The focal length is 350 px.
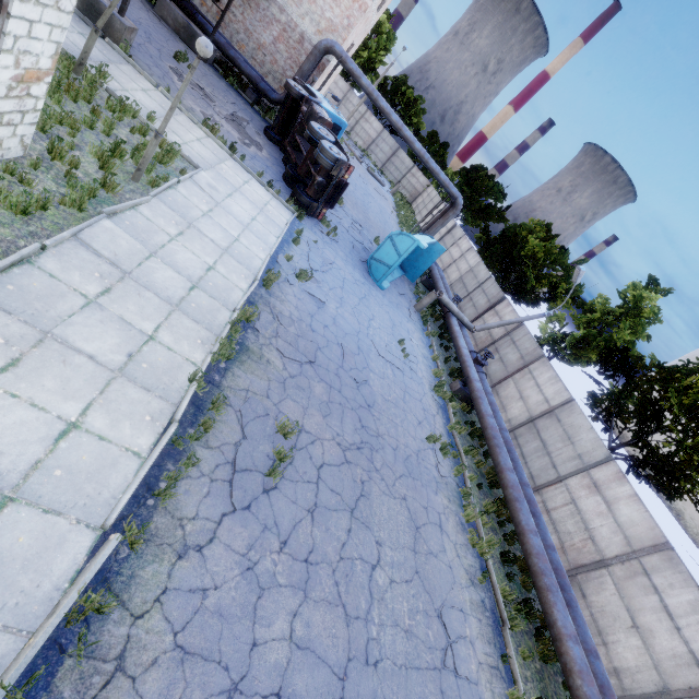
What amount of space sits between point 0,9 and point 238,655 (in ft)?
28.4

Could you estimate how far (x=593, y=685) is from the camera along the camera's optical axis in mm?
7379

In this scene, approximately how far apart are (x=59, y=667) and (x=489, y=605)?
345 inches

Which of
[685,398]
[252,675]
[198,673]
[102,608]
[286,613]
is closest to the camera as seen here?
[102,608]

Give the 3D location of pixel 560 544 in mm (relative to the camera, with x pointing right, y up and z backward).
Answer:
(7129, -6576, -11789)

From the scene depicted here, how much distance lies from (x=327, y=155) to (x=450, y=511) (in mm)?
13414

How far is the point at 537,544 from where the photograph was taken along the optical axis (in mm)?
9633

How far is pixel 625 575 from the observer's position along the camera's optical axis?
10.2 m

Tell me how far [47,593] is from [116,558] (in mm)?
633

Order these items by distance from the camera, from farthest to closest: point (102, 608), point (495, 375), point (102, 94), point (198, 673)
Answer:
point (495, 375) > point (102, 94) > point (198, 673) > point (102, 608)

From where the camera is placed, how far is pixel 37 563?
3592 millimetres

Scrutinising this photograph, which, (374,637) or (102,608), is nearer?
(102,608)

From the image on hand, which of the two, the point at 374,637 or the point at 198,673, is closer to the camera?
the point at 198,673

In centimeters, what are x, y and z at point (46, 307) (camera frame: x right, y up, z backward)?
(-447, 62, -515)

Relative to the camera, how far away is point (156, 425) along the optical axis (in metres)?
5.30

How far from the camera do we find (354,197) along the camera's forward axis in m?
25.2

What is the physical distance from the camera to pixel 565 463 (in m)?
13.2

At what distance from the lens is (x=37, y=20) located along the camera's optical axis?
16.0ft

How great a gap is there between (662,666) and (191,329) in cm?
1380

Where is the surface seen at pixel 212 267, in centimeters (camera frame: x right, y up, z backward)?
(-336, 202, -855)

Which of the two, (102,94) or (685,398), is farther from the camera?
(685,398)

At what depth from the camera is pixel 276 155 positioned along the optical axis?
1769 cm

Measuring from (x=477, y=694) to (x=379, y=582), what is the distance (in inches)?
115
